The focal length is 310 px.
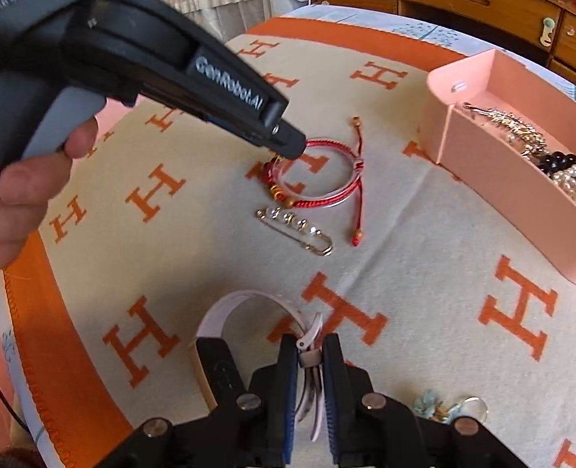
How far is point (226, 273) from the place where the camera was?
0.570 feet

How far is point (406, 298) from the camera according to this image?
5.69 inches

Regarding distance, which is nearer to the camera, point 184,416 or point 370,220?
point 184,416

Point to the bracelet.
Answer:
(327, 179)

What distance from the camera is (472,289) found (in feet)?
0.453

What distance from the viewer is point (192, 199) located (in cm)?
21.3

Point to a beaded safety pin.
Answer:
(295,231)

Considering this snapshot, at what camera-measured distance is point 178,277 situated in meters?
0.180

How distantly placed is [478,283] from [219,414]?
14.2 cm

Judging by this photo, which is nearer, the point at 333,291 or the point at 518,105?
the point at 333,291

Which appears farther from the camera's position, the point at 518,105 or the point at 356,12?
the point at 356,12

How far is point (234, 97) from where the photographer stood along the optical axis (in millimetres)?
86

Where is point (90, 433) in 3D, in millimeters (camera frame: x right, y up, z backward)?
(-133, -124, -134)

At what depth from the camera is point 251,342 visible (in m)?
0.149

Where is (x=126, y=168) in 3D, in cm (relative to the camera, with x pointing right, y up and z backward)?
(-15.4, 6.5, -25.8)

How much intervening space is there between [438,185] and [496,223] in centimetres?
4.5

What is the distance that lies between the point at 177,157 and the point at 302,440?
0.752 ft

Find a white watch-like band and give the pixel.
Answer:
[219, 315]

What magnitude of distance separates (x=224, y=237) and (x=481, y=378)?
167 mm

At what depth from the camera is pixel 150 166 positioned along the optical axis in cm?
24.9
